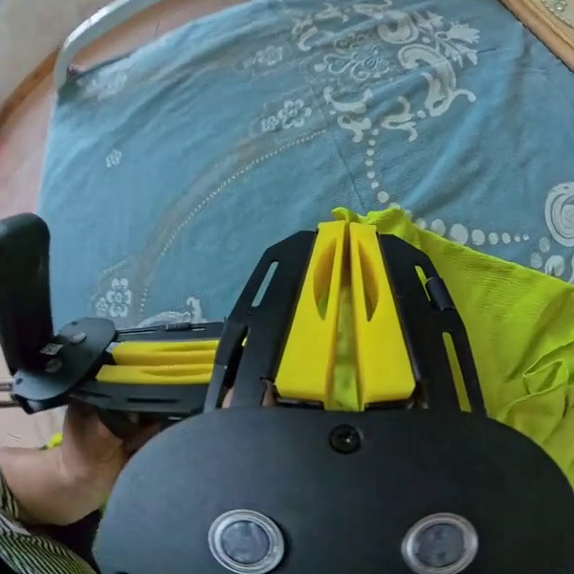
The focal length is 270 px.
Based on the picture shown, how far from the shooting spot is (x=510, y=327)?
0.181 meters

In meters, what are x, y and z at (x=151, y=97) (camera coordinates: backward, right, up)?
(-0.302, -0.211, 0.252)

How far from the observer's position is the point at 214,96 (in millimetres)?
279

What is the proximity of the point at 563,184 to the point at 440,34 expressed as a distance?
0.271 m

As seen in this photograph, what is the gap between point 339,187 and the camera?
23.8 cm

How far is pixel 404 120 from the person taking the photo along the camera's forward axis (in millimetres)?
227

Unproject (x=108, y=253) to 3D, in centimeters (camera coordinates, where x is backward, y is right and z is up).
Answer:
(-29.0, -21.5, 3.0)

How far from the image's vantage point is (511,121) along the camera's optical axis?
19.4 cm

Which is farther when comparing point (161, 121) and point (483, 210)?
point (161, 121)

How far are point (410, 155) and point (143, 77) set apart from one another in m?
0.420

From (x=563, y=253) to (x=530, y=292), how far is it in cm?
8.2

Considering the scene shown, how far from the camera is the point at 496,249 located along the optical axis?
201 mm

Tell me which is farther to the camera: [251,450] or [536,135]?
[536,135]

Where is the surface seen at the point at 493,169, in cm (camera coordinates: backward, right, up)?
(-20.2, 21.1, 11.5)

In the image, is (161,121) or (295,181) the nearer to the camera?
(295,181)

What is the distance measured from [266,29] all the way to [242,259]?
13.25 inches

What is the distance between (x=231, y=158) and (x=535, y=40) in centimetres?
52.0

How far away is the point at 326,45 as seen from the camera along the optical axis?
0.252 metres

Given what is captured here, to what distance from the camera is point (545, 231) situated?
0.186 metres

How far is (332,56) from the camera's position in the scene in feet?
0.818

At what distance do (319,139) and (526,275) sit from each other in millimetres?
245
